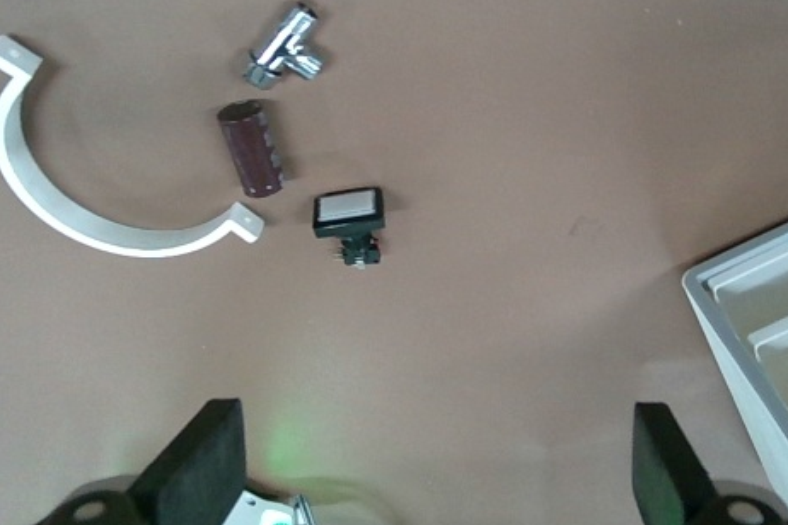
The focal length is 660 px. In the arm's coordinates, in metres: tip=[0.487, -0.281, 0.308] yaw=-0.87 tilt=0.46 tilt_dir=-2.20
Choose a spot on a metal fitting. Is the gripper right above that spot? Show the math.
Metal fitting: pixel (292, 45)
Where the gripper would land: (405, 43)
Error right in the image ≈ -0.069 m
Error up in the image ≈ 0.010 m
Image right, in the arm's axes = (cos(yaw), sin(yaw)) = (cos(-0.87), sin(-0.87)) = (0.645, -0.764)
Image up, in the arm's axes = (-sin(yaw), cos(yaw)) = (0.764, 0.645)
Move = error right × image right + error up × image up = -0.069 × (0.645, -0.764) + 0.010 × (0.764, 0.645) = (-0.037, 0.059) m
Target = tip + move = (0.487, -0.281) + (-0.037, 0.059) = (0.450, -0.222) m
Distance to move = √((-0.037)² + 0.059²) = 0.070 m
Lined up (within 0.02 m)? 0.070 ≥ 0.02, so no
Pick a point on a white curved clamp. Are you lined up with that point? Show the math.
White curved clamp: pixel (69, 215)
Where the gripper would land: (405, 43)
Error right in the image ≈ -0.243 m
Error up in the image ≈ -0.105 m
Image right, in the arm's axes = (cos(yaw), sin(yaw)) = (cos(-0.87), sin(-0.87)) = (0.645, -0.764)
Image up, in the arm's axes = (-sin(yaw), cos(yaw)) = (0.764, 0.645)
Move = error right × image right + error up × image up = -0.243 × (0.645, -0.764) + (-0.105) × (0.764, 0.645) = (-0.237, 0.118) m
Target = tip + move = (0.487, -0.281) + (-0.237, 0.118) = (0.250, -0.163) m
Distance to move = √((-0.237)² + 0.118²) = 0.265 m
Lined up (within 0.02 m)? 0.265 ≥ 0.02, so no
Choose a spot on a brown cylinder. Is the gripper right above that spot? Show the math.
Brown cylinder: pixel (253, 149)
Where the gripper would land: (405, 43)
Error right in the image ≈ -0.105 m
Error up in the image ≈ -0.058 m
Image right, in the arm's axes = (cos(yaw), sin(yaw)) = (cos(-0.87), sin(-0.87)) = (0.645, -0.764)
Image up, in the arm's axes = (-sin(yaw), cos(yaw)) = (0.764, 0.645)
Move = error right × image right + error up × image up = -0.105 × (0.645, -0.764) + (-0.058) × (0.764, 0.645) = (-0.112, 0.043) m
Target = tip + move = (0.487, -0.281) + (-0.112, 0.043) = (0.375, -0.238) m
Distance to move = √((-0.112)² + 0.043²) = 0.120 m
Lined up (within 0.02 m)? 0.120 ≥ 0.02, so no
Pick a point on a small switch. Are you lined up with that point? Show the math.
Small switch: pixel (350, 222)
Where the gripper would land: (405, 43)
Error right in the image ≈ -0.048 m
Error up in the image ≈ -0.118 m
Image right, in the arm's axes = (cos(yaw), sin(yaw)) = (cos(-0.87), sin(-0.87)) = (0.645, -0.764)
Image up, in the arm's axes = (-sin(yaw), cos(yaw)) = (0.764, 0.645)
Move = error right × image right + error up × image up = -0.048 × (0.645, -0.764) + (-0.118) × (0.764, 0.645) = (-0.121, -0.039) m
Target = tip + move = (0.487, -0.281) + (-0.121, -0.039) = (0.366, -0.320) m
Distance to move = √((-0.121)² + (-0.039)²) = 0.127 m
Lined up (within 0.02 m)? 0.127 ≥ 0.02, so no
